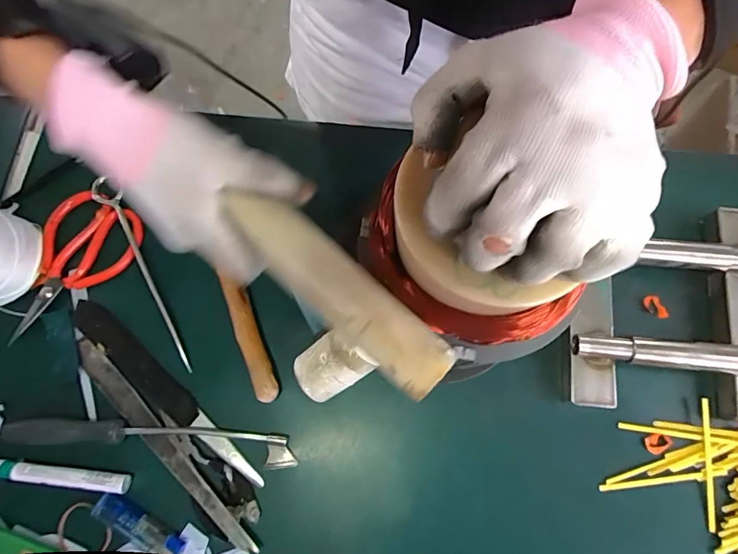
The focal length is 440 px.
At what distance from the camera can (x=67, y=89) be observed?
9.07 inches

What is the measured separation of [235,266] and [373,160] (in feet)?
0.706

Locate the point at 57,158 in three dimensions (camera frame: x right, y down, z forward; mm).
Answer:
(-329, -125, 474)

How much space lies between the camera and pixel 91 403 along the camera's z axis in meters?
0.410

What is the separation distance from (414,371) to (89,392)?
0.336 m

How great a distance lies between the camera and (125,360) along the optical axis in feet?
1.356

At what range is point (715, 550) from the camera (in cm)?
35.5

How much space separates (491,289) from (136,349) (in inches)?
13.81

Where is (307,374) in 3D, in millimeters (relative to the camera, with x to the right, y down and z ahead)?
(-51, 81, 367)

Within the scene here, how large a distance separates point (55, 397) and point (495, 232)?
0.442 m

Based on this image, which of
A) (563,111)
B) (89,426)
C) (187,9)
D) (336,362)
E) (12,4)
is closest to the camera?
(563,111)

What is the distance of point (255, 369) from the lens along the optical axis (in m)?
0.397

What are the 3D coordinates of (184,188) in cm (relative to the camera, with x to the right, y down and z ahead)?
(-10.5, -5.0, 25.4)

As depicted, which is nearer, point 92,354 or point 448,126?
point 448,126

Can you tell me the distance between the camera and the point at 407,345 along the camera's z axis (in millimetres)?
243

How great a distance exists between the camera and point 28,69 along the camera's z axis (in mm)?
232

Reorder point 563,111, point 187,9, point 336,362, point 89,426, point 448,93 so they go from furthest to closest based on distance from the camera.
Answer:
point 187,9 → point 89,426 → point 336,362 → point 448,93 → point 563,111

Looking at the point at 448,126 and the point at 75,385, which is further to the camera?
the point at 75,385

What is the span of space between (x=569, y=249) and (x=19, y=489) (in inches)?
18.88

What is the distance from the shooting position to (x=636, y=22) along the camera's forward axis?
0.586 ft

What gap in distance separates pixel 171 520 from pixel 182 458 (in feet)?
0.169

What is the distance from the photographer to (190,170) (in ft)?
0.833

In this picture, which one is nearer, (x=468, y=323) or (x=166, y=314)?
(x=468, y=323)
